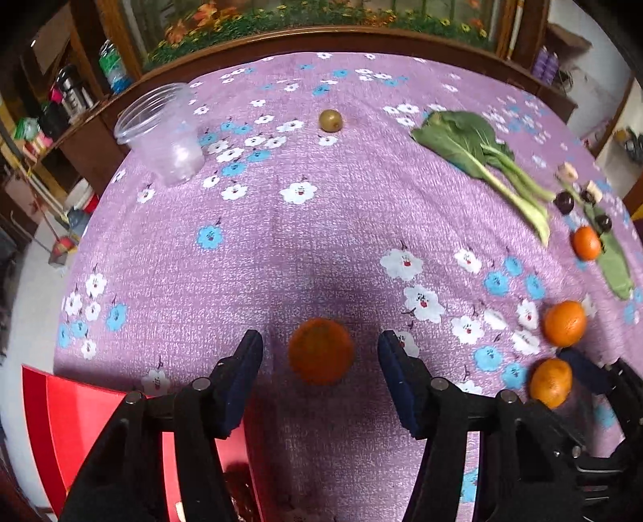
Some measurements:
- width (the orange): 32 mm
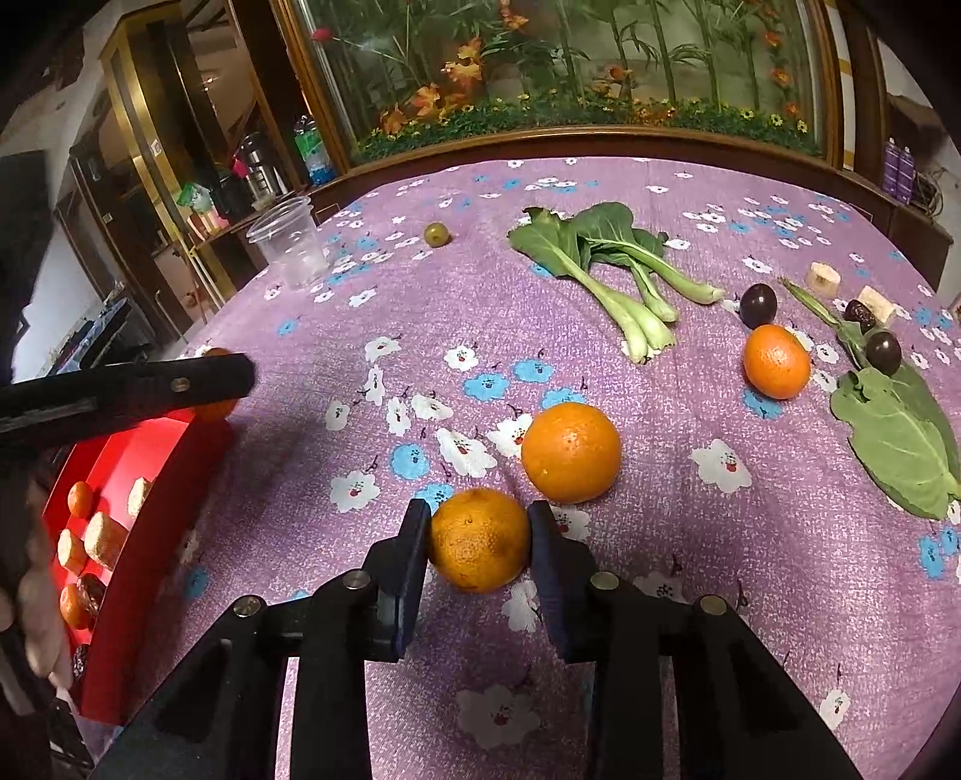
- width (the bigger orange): 35 mm
